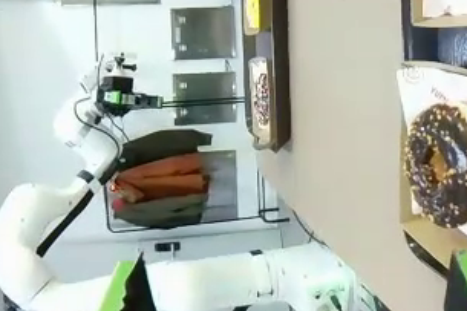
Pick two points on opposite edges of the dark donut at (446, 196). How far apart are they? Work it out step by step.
Actual span ≈ 9.0 cm
Opposite edges: (443, 104), (443, 225)
Apparent span = 225 - 104 = 121 px
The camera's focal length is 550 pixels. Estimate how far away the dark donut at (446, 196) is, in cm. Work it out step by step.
Distance = focal length × actual span / apparent span = 550 × 9.0 / 121 = 40.9 cm
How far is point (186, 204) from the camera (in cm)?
429.8
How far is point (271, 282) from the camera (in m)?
1.083
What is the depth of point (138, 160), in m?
4.207
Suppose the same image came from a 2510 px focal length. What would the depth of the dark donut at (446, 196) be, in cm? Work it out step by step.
Distance = focal length × actual span / apparent span = 2510 × 9.0 / 121 = 186.7 cm
